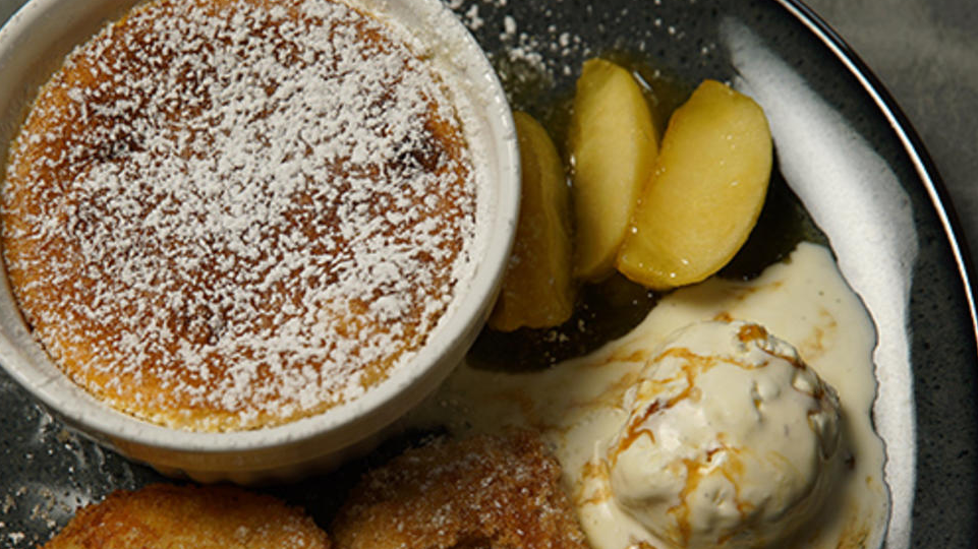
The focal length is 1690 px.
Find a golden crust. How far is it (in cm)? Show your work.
Position in the image: (236, 208)
Edge pixels: (13, 293), (456, 121)
Size in pixels = √((456 − 13)² + (293 − 121)²) = 475 px
True size ≈ 8.4 cm
Distance = focal length × true size ÷ size in pixels = 1690 × 8.4 ÷ 475 = 29.9 cm
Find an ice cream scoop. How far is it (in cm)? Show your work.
Position in the image: (724, 441)
Edge pixels: (673, 544), (775, 339)
Size in pixels = √((775 − 673)² + (544 − 339)²) = 229 px
True size ≈ 4.3 cm
Distance = focal length × true size ÷ size in pixels = 1690 × 4.3 ÷ 229 = 31.7 cm
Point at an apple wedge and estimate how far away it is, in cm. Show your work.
Position in the image: (607, 161)
Edge pixels: (596, 278), (614, 63)
Size in pixels = √((614 − 596)² + (278 − 63)²) = 216 px
True size ≈ 4.3 cm
Distance = focal length × true size ÷ size in pixels = 1690 × 4.3 ÷ 216 = 33.6 cm
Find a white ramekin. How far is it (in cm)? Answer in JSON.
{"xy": [90, 12], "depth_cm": 30.7}
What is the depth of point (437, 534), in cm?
31.5
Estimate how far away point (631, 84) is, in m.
0.339
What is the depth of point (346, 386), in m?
0.292
